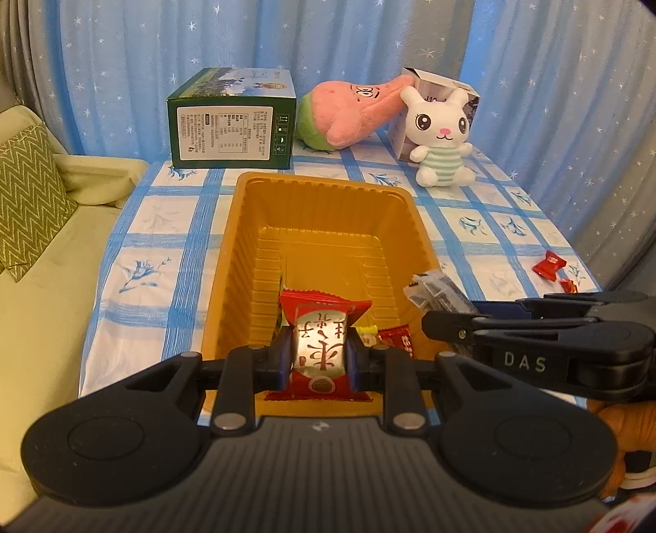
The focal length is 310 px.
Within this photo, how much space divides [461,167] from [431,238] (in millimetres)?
182

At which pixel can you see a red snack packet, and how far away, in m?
[319, 349], 0.134 m

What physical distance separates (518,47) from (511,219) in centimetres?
51.1

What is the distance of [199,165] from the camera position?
46.6cm

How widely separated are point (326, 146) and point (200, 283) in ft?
1.170

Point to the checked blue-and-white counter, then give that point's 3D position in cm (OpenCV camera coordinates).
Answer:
(156, 222), at (-22.0, -5.0, 36.9)

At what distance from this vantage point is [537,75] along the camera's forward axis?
551mm

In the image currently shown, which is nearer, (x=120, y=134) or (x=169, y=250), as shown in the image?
(x=169, y=250)

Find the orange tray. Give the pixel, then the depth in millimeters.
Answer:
(242, 250), 300 millimeters

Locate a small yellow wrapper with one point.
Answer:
(366, 331)

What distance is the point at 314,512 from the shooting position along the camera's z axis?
0.037m

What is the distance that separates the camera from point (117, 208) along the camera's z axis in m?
0.876

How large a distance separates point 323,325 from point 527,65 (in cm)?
88.5

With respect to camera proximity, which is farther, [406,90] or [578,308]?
[406,90]

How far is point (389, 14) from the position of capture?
22.27 inches

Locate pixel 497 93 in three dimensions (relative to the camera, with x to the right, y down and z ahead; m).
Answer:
(0.493, -0.461, 0.656)

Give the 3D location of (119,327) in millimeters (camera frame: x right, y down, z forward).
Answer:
(-204, 69, 258)

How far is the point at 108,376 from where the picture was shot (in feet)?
0.726

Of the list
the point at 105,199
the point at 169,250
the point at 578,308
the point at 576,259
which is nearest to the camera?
the point at 578,308

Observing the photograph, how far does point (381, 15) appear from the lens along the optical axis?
0.584m

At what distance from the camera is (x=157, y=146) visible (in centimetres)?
89.2

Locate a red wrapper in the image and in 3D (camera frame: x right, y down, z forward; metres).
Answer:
(396,337), at (0.074, 0.076, 0.288)
